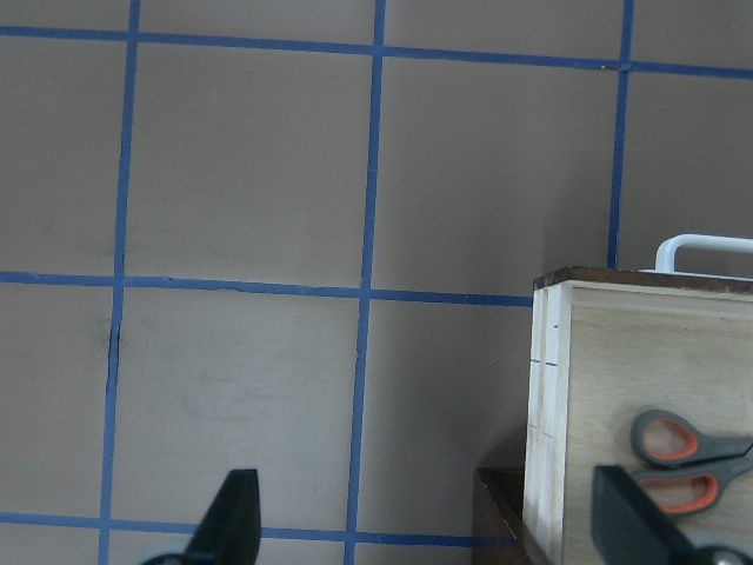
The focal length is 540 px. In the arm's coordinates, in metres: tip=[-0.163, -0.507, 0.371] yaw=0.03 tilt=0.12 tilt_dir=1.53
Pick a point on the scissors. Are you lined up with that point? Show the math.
Scissors: pixel (697, 464)
Where the gripper would land: (389, 346)
Error right in the picture: about 0.226 m
Error up in the picture: about -0.077 m
Picture right, in the arm's axes = (cos(yaw), sin(yaw)) = (cos(0.03), sin(0.03)) = (1.000, 0.030)
Picture up, in the arm's axes = (-sin(yaw), cos(yaw)) = (-0.030, 1.000)
Move = error right * picture right + error up * picture up = 0.226 * (1.000, 0.030) + (-0.077) * (-0.030, 1.000) = (0.228, -0.070) m
Target = tip + move = (-0.163, -0.507) + (0.228, -0.070) = (0.065, -0.577) m
Length of the move = sqrt(0.228^2 + (-0.070)^2) = 0.239 m
Lined up (within 0.02 m)? 0.239 >= 0.02, so no
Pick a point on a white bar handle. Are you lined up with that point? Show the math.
White bar handle: pixel (688, 240)
Where the gripper would land: (389, 346)
Error right in the picture: about 0.213 m
Error up in the picture: about 0.090 m
Picture right, in the arm's axes = (cos(yaw), sin(yaw)) = (cos(0.03), sin(0.03)) = (1.000, 0.030)
Picture up, in the arm's axes = (-sin(yaw), cos(yaw)) = (-0.030, 1.000)
Move = error right * picture right + error up * picture up = 0.213 * (1.000, 0.030) + 0.090 * (-0.030, 1.000) = (0.210, 0.096) m
Target = tip + move = (-0.163, -0.507) + (0.210, 0.096) = (0.047, -0.411) m
Length of the move = sqrt(0.210^2 + 0.096^2) = 0.231 m
Lined up (within 0.02 m)? 0.231 >= 0.02, so no
